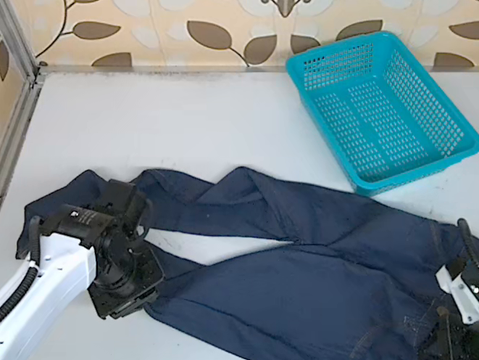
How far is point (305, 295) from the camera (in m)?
0.864
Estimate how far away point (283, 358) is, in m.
0.821
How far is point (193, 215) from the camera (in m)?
0.989
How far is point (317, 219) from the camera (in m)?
0.959
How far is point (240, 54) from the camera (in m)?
1.241
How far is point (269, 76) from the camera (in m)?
1.236
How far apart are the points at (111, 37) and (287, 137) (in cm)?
45.6
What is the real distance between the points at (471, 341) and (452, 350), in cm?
2.5
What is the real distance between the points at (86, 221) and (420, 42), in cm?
88.5
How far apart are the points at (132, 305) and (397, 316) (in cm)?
38.7
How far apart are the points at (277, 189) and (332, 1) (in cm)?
41.8
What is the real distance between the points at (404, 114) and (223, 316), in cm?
57.5
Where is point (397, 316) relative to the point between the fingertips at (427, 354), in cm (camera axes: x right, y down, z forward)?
-2.5, -3.1, 6.0
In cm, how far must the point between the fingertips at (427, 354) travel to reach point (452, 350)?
11.0
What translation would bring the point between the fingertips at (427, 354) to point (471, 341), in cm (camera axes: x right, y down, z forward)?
1.9, -5.8, -9.8
